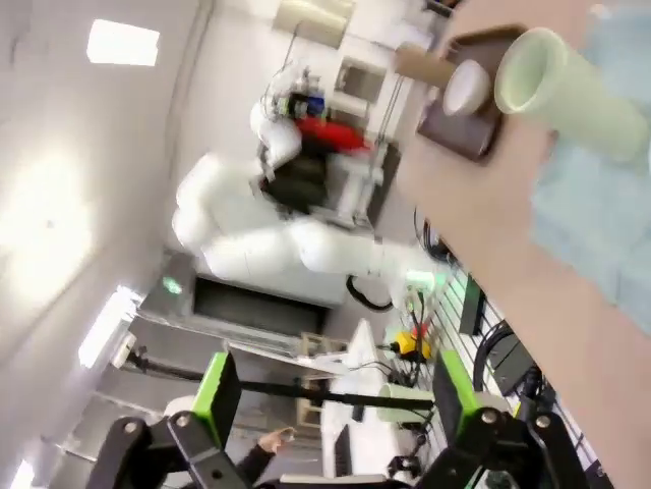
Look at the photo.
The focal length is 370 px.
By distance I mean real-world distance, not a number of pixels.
**Between the spot at column 216, row 404 and the spot at column 365, row 34, how far is it? Use a full sentence.**
The actual distance between the spot at column 365, row 34 and the spot at column 216, row 404 is close to 4.41 m.

**Of the spot at column 33, row 291 and the spot at column 115, row 94, which one is farther from the camera? Use a full sentence.**
In this photo, of the spot at column 115, row 94 and the spot at column 33, row 291, the more distant one is the spot at column 115, row 94.

**Which is further into the scene, the spot at column 365, row 34 or the spot at column 51, row 205? Use a full sentence.**
Between the spot at column 365, row 34 and the spot at column 51, row 205, the object deeper in the scene is the spot at column 365, row 34.

